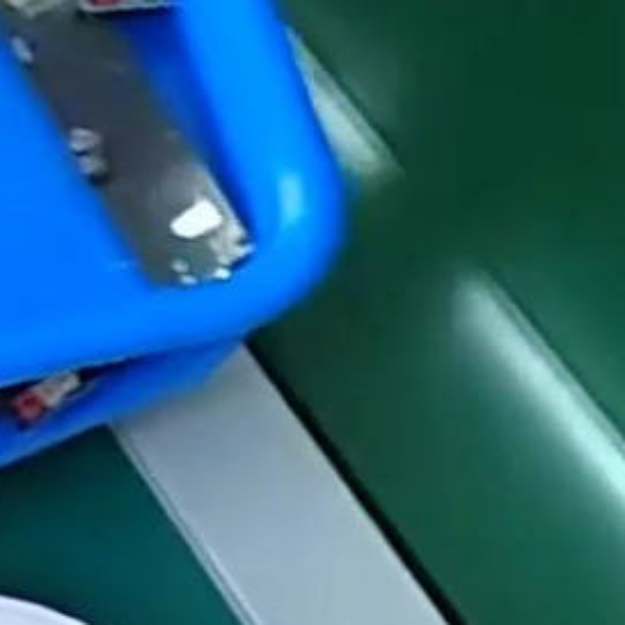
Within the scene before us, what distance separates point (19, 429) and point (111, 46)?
90 millimetres

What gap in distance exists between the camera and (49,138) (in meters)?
0.35

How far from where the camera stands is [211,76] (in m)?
0.35

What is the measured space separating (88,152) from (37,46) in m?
0.03

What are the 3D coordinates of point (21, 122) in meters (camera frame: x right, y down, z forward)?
(-0.064, -0.042, 0.350)

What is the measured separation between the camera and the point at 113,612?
0.39m

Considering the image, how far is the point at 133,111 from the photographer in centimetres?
34.9

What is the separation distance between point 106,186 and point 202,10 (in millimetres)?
48

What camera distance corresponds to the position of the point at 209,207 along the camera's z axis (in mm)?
336

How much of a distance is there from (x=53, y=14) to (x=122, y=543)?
133 mm

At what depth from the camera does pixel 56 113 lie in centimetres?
35.0

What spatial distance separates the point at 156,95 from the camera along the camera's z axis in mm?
351

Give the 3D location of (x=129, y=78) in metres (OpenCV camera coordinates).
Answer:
(-0.041, -0.052, 0.352)

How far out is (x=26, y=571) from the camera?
400 millimetres

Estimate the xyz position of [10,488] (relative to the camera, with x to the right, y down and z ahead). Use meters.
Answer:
(-0.079, 0.046, 0.406)

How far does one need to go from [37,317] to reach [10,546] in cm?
9.7

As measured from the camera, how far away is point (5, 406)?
1.204ft
